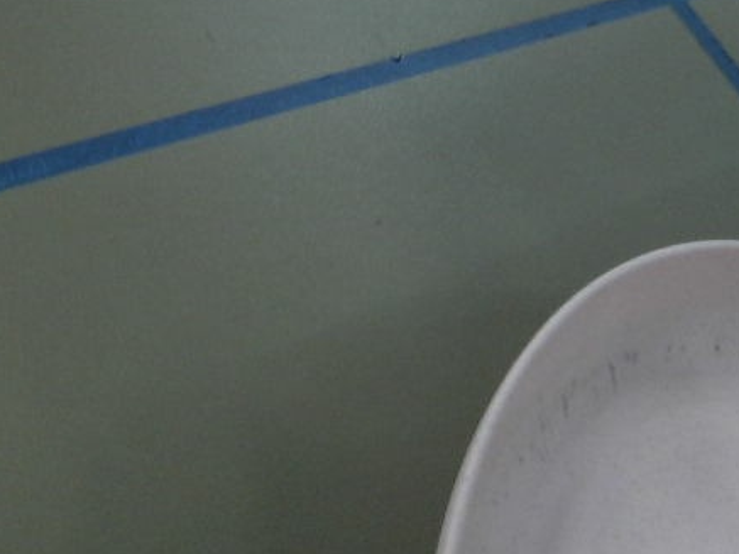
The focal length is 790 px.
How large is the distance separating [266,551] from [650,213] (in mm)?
175

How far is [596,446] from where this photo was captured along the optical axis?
212 mm

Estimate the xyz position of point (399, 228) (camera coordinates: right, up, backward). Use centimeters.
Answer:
(1.0, 1.6, -25.5)

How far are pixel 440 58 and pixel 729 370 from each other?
0.15 m

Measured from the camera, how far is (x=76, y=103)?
250mm

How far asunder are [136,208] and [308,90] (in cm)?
7.4

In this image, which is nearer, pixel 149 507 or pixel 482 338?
pixel 149 507

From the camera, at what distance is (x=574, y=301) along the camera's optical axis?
193mm

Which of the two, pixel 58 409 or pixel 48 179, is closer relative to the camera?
pixel 58 409

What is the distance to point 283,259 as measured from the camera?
0.792ft

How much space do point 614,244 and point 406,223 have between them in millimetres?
74

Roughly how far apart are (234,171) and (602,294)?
121 mm

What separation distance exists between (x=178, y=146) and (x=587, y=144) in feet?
0.48

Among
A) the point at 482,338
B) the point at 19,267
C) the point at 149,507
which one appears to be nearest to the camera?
the point at 149,507

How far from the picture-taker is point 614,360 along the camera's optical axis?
0.700 ft

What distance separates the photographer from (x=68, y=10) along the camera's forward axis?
26.5 cm

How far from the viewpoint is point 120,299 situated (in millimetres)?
225

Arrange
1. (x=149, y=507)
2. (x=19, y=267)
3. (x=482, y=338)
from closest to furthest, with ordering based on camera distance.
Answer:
(x=149, y=507) < (x=19, y=267) < (x=482, y=338)

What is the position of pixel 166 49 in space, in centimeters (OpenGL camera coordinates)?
(-6.9, 7.7, -26.7)

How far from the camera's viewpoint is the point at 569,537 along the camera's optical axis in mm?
203

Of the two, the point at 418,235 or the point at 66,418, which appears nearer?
the point at 66,418

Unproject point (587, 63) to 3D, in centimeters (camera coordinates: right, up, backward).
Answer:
(8.5, 8.3, -30.6)

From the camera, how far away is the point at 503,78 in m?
0.29
